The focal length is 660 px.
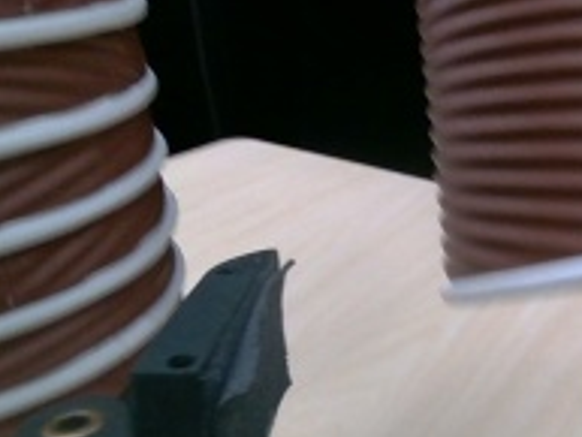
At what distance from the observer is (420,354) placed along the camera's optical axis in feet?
1.078

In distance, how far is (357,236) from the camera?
0.457 meters

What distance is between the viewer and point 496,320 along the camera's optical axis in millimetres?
350

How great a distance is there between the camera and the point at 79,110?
11.3 cm

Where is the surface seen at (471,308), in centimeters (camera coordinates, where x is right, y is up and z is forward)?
(10.7, -5.3, 37.4)

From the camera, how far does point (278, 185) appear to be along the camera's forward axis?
0.559 metres

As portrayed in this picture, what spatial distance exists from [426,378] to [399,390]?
0.017 meters

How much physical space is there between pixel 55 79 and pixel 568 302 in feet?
1.066

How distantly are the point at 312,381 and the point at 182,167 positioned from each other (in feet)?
1.117

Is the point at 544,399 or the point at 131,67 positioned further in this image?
the point at 544,399

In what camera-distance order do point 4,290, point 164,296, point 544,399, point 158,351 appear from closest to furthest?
point 158,351 < point 4,290 < point 164,296 < point 544,399

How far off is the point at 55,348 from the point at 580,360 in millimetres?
273

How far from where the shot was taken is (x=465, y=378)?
0.308 m

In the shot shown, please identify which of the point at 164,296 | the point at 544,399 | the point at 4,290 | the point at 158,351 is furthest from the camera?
the point at 544,399

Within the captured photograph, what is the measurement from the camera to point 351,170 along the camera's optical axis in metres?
0.579

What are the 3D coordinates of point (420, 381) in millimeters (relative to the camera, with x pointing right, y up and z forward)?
(63, -79, 309)

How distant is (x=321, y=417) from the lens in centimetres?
29.4

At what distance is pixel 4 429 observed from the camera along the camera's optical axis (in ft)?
0.383

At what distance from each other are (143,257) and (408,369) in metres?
0.221

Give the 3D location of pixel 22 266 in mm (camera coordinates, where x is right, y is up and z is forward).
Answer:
(-41, -8, 110)

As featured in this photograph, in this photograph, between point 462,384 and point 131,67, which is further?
point 462,384

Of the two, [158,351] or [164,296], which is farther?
[164,296]

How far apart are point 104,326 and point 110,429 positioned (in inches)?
2.14
